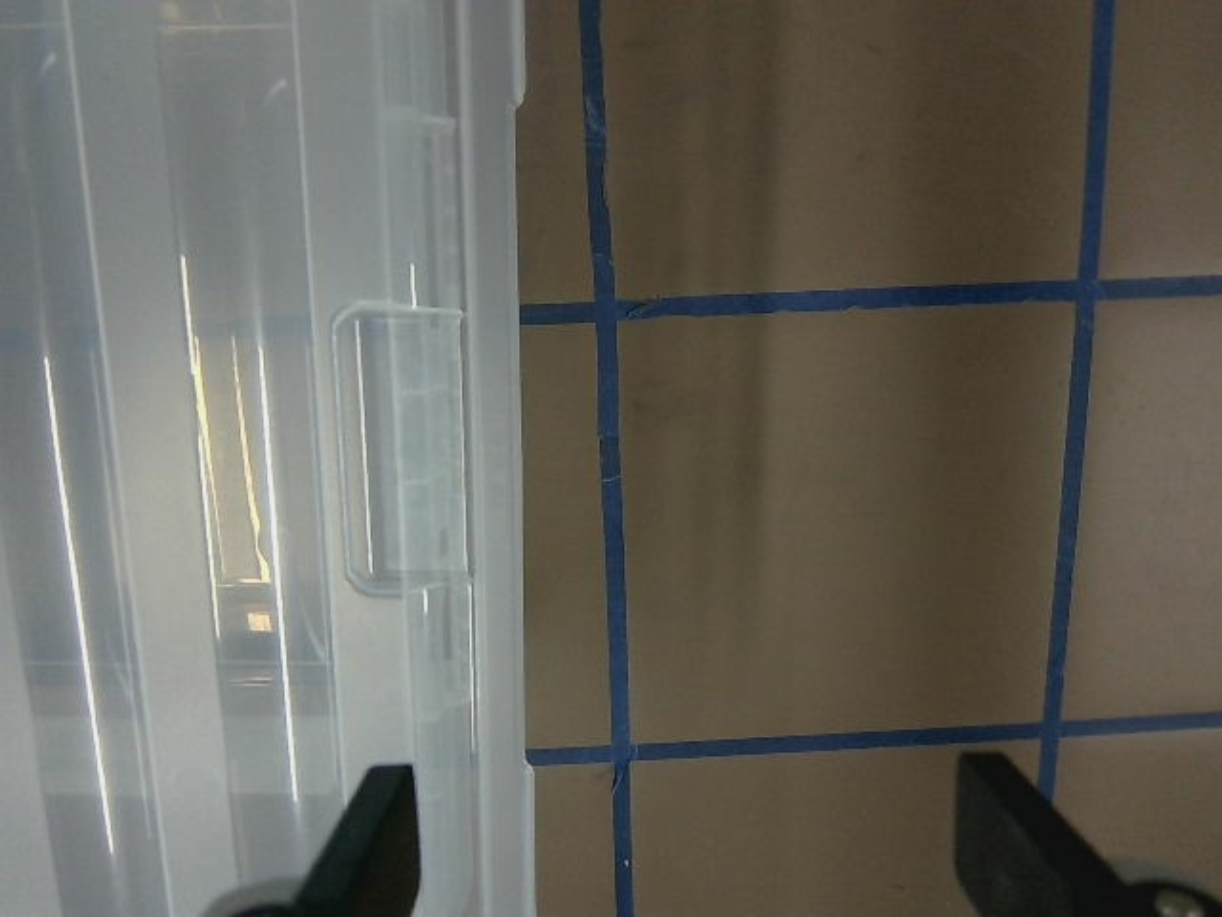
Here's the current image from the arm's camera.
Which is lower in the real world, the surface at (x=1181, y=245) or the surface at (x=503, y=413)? The surface at (x=1181, y=245) is lower.
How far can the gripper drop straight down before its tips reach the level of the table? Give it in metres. The drop is 0.292 m.
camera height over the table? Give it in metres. The camera is at 0.434 m.
